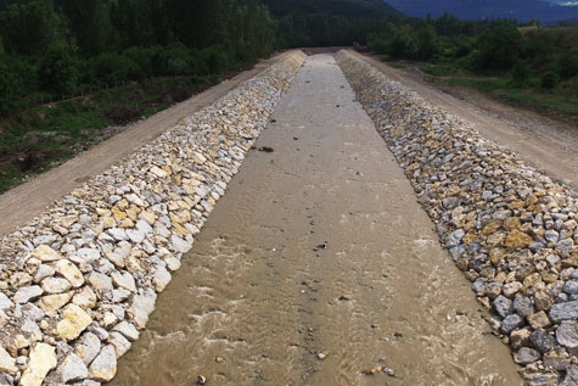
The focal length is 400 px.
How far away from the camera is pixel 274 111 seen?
33.7 metres

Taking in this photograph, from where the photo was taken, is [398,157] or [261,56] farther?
[261,56]

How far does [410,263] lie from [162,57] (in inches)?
1691

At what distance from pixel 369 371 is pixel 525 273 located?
4.88 metres

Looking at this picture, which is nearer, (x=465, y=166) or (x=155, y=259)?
(x=155, y=259)

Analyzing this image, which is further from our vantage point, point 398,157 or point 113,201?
point 398,157

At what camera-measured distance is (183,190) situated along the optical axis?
15388 millimetres

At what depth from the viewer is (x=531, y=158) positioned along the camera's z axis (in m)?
16.4

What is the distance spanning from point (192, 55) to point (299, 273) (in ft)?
153

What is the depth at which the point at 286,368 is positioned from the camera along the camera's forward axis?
8.08 meters

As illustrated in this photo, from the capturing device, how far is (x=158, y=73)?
47.3 metres

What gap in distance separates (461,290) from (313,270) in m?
3.98

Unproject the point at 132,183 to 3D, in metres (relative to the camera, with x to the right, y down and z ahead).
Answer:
(-5.24, -0.33, 13.96)

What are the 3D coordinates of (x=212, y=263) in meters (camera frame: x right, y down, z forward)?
(-2.19, 2.04, 11.83)

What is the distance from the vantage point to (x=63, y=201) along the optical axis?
1199 cm

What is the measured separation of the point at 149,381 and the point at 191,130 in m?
15.2

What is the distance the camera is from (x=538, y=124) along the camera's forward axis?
22849mm

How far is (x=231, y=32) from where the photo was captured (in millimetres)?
69088

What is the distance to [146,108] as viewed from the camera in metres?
32.0

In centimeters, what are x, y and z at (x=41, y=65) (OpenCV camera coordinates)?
(-1905, -992, 3261)

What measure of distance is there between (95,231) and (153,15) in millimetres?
55022

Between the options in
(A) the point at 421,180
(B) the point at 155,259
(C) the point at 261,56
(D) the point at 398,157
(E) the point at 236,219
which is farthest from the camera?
(C) the point at 261,56

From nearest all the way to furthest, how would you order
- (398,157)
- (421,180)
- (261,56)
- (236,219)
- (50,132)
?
(236,219) < (421,180) < (398,157) < (50,132) < (261,56)
